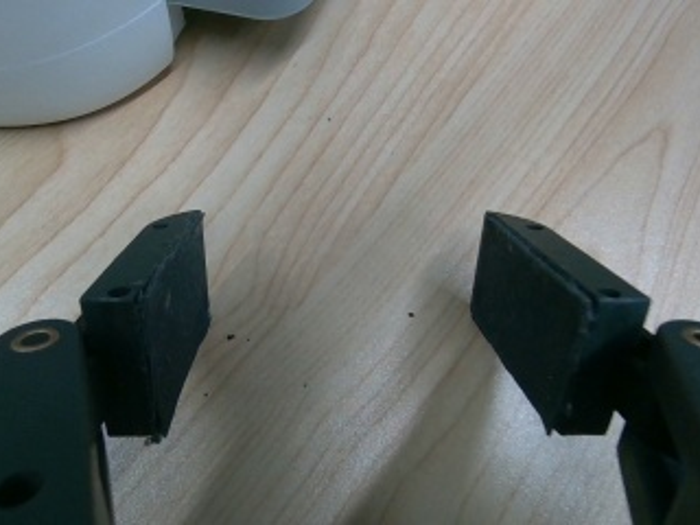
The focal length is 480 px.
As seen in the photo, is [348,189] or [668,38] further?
[668,38]

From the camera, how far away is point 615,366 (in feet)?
0.236

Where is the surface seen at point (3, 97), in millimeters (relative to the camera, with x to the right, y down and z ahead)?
(-84, -40, 108)

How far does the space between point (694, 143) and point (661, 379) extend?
0.101 meters

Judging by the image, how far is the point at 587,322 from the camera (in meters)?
0.069

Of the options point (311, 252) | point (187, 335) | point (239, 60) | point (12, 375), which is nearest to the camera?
point (12, 375)

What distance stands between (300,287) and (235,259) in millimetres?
17

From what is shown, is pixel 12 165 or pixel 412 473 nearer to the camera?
pixel 412 473

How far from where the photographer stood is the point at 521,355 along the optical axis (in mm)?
84

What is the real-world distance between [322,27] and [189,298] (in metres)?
0.104

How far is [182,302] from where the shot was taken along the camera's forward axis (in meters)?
0.080

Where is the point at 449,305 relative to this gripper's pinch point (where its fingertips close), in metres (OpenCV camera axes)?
(0.027, 0.014, 0.002)

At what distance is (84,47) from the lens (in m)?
0.105

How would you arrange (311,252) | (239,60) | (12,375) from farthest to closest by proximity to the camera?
(239,60), (311,252), (12,375)

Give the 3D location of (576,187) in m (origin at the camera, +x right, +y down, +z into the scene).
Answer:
(0.058, -0.020, 0.127)

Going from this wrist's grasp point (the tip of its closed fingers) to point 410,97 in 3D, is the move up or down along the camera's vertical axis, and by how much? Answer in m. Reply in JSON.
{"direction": "up", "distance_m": 0.042}

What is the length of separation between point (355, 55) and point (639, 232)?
0.091m

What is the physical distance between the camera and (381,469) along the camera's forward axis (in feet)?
0.305

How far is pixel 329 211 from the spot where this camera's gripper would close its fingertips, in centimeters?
1.3

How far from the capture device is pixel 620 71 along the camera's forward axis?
0.485 feet

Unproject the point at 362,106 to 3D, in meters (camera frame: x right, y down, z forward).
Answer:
(0.003, -0.044, 0.134)

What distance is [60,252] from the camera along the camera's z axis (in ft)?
0.350

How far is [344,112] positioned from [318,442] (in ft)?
0.284

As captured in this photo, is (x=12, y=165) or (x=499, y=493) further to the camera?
(x=12, y=165)

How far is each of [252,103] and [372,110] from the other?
0.110 ft

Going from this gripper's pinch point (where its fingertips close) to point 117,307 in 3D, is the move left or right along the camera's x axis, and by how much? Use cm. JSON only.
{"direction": "left", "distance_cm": 2.8}

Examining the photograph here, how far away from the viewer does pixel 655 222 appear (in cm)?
12.4
